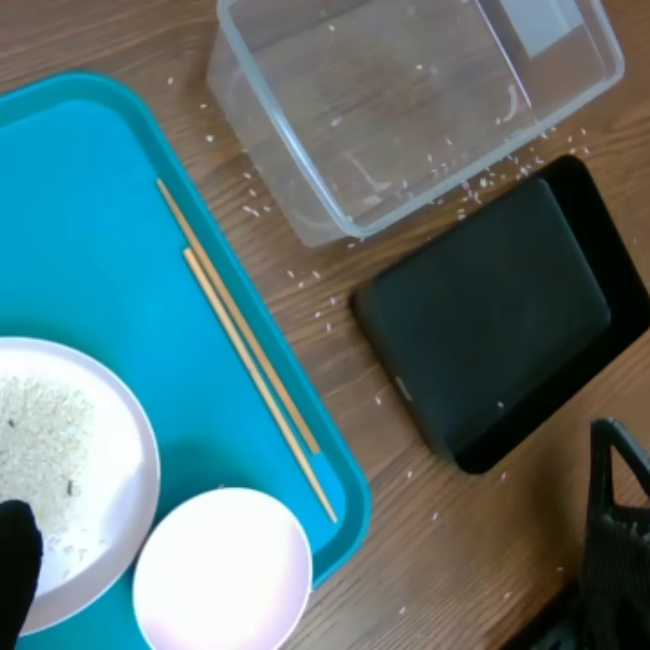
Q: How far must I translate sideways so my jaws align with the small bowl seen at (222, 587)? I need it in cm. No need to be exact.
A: Roughly 7 cm left.
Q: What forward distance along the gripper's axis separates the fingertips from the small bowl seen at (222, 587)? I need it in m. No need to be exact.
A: 0.22 m ahead.
